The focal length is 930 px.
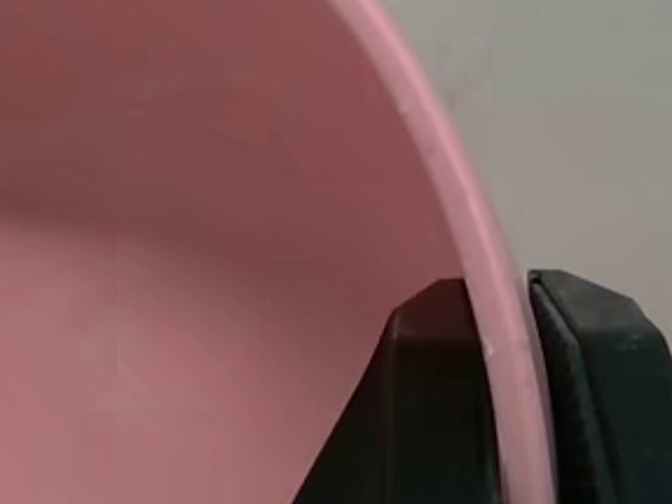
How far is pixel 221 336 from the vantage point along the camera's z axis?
0.406ft

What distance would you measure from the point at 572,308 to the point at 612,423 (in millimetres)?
13

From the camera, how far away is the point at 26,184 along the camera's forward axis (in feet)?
0.44

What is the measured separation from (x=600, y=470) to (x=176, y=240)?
2.99 inches

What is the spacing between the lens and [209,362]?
0.409 ft

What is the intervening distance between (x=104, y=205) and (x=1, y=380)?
0.03 meters

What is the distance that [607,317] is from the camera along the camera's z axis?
7.5 centimetres

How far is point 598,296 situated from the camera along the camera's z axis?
3.09 inches

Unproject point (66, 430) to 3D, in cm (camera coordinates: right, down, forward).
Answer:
(-3.8, 2.5, 13.4)

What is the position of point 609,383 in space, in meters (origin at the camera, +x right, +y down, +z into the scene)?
(0.020, 0.010, 0.068)

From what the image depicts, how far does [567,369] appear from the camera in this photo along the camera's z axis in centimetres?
6.9

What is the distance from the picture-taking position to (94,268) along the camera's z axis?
0.431 feet

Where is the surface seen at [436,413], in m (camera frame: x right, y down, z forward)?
(0.007, 0.012, 0.066)

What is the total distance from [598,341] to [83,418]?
85 millimetres

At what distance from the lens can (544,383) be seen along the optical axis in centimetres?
7.0

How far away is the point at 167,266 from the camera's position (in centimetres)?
12.7
